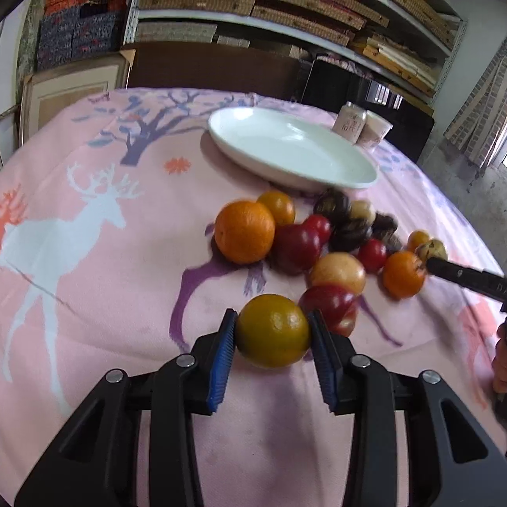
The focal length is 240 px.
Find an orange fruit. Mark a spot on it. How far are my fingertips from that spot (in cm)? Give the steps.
Where the fingertips would meet: at (271, 319), depth ≈ 13.1 cm
Orange fruit: at (244, 226), depth ≈ 16.0 cm
Ahead = object depth − fingertip depth = 16.0 − 13.1 = 2.9 cm
Right of the fingertips ≈ -1.8 cm
Down from the fingertips ≈ -5.5 cm
Distance = √(ahead² + right² + down²) = √(2.9² + (-1.8)² + (-5.5)²) = 6.5 cm
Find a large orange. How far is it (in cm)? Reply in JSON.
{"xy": [404, 272], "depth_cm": 19.6}
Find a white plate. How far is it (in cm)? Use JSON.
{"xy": [287, 150], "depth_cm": 34.1}
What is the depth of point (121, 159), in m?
0.23
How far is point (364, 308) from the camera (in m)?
0.19
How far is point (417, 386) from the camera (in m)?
0.06
